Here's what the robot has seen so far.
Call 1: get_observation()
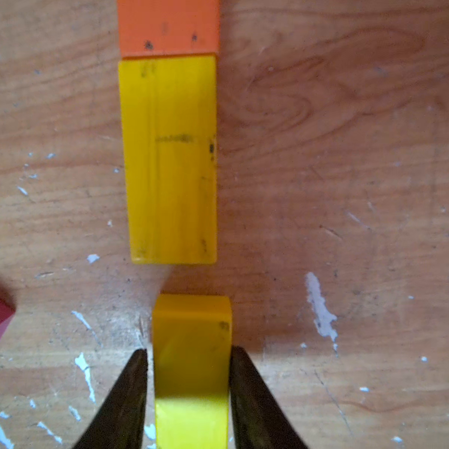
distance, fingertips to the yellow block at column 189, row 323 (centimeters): 2.1
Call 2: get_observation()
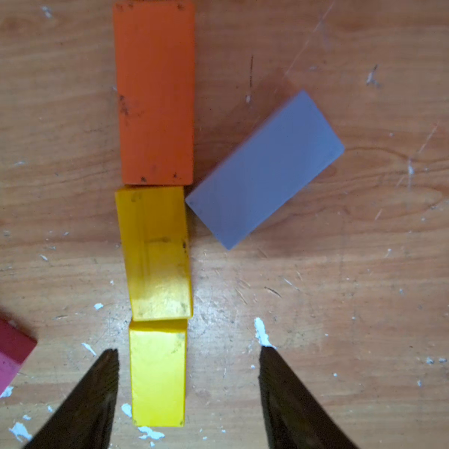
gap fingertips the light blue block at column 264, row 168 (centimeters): 7.5
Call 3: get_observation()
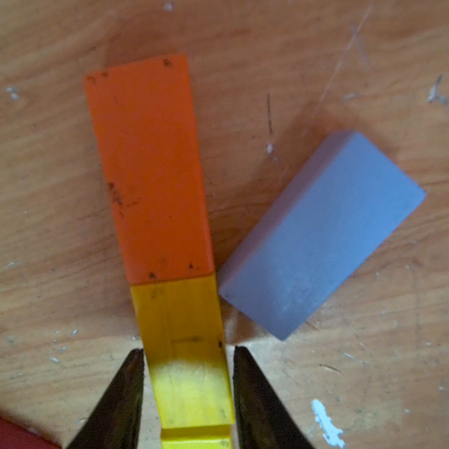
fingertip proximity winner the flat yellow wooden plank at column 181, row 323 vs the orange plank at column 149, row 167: flat yellow wooden plank
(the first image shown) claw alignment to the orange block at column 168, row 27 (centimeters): left 0.7 / up 10.1
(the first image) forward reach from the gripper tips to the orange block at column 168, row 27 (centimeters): 2.4
